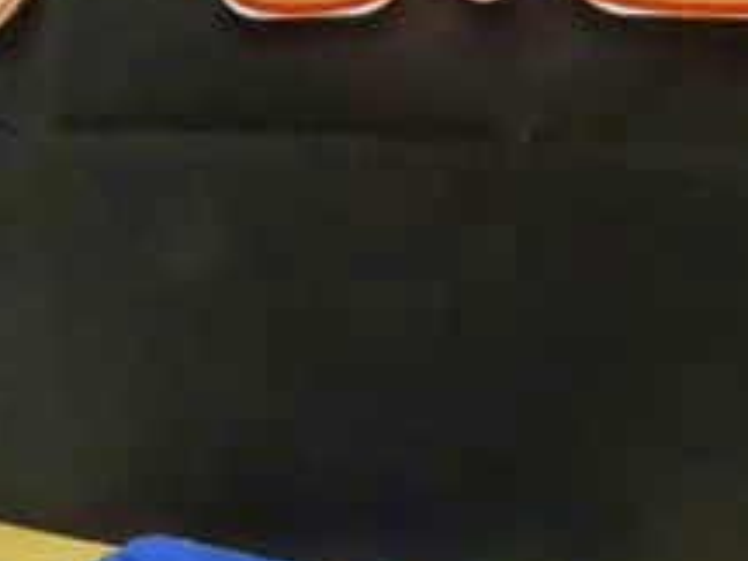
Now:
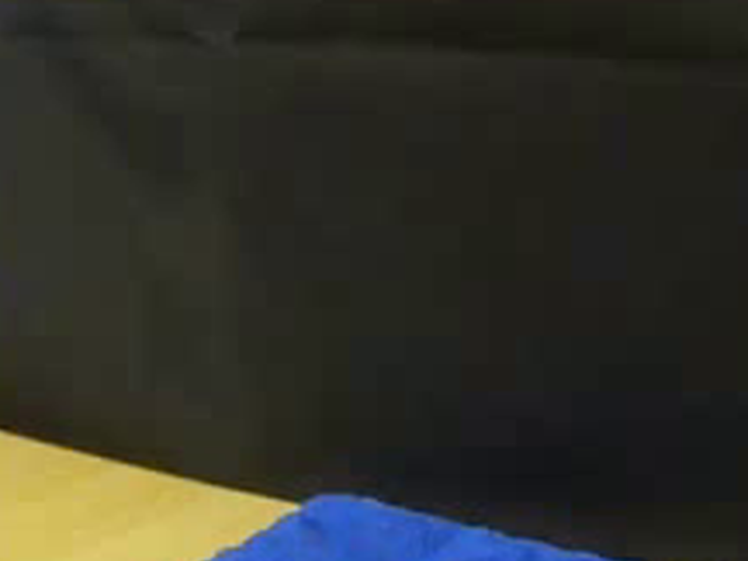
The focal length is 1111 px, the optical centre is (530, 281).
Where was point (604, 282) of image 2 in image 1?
[367, 336]
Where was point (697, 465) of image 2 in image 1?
[463, 499]
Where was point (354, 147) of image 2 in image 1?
[150, 223]
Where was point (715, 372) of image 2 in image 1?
[469, 413]
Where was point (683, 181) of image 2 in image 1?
[428, 243]
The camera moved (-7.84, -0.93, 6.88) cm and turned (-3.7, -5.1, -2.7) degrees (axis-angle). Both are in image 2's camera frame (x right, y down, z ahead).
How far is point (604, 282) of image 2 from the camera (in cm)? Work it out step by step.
In image 1: (367, 336)
Lens distortion: too large to triangulate
Depth by eye: about 59.3 cm
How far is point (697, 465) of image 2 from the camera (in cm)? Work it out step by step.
In image 1: (463, 499)
Lens distortion: too large to triangulate
Depth by eye: about 59.4 cm
